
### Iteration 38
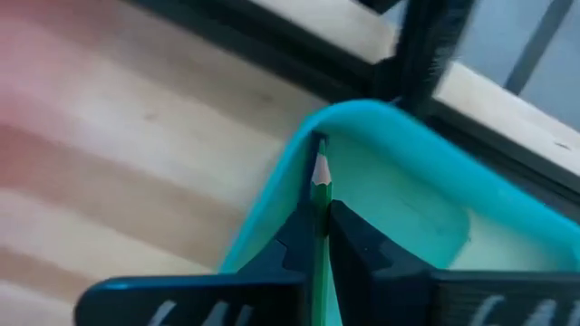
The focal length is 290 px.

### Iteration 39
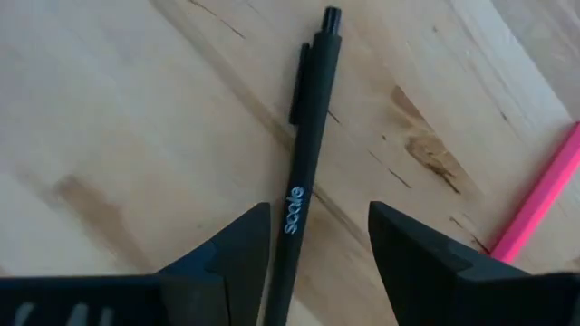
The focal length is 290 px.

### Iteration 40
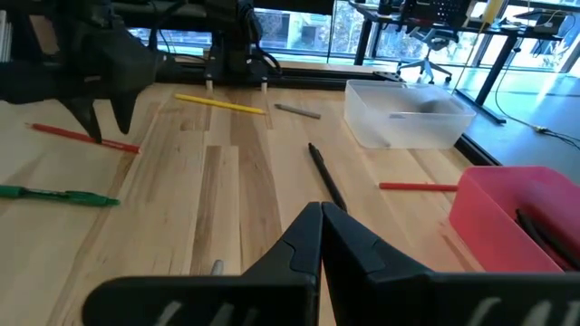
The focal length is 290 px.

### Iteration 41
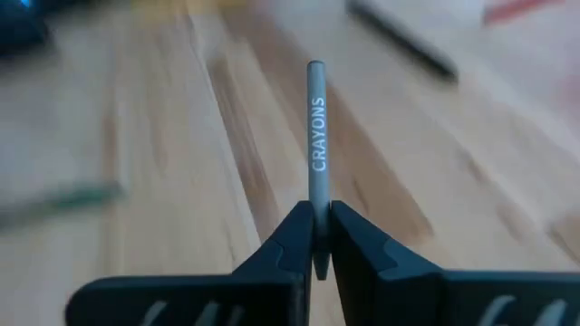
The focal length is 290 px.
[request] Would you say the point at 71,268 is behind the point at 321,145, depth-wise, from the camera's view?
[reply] Yes.
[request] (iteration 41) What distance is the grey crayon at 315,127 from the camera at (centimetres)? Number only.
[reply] 11.5
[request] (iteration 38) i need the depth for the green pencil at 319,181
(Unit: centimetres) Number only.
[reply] 10.6
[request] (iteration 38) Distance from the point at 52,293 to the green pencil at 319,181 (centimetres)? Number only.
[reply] 14.3
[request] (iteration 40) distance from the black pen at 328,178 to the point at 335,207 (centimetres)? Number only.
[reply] 27.7
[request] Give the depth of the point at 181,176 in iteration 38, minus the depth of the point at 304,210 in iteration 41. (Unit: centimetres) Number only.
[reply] 4.1
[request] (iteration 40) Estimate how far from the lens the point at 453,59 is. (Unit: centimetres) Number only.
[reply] 349.2
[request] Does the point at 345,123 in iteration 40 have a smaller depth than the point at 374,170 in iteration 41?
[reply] No.
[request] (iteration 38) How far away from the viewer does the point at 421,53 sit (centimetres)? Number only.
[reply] 9.3
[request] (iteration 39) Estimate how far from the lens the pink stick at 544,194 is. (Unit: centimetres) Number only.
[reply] 11.7
